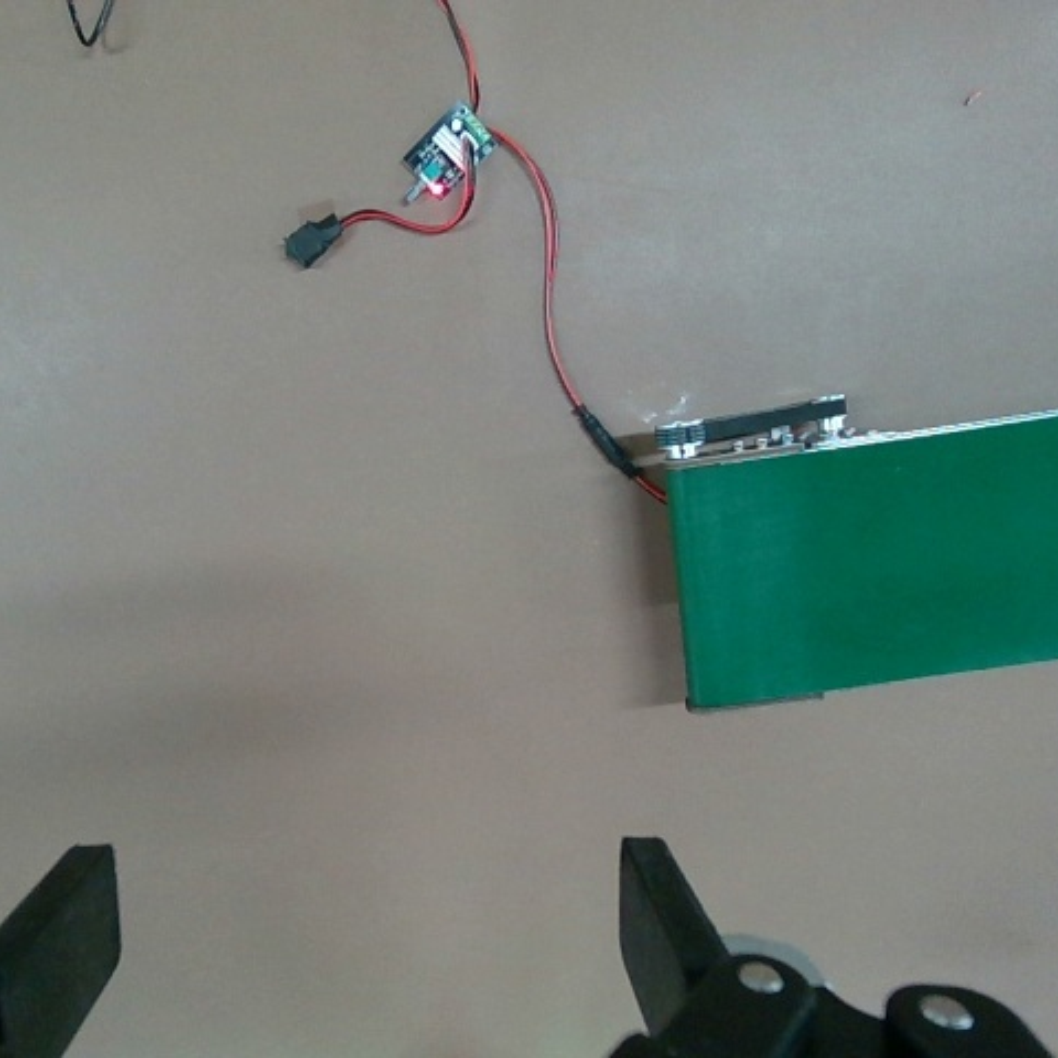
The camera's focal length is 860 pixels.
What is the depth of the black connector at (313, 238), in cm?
53.9
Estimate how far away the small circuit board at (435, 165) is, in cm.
51.8
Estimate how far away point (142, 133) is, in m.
0.541
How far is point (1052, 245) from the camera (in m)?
0.535
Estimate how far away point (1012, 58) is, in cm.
51.8
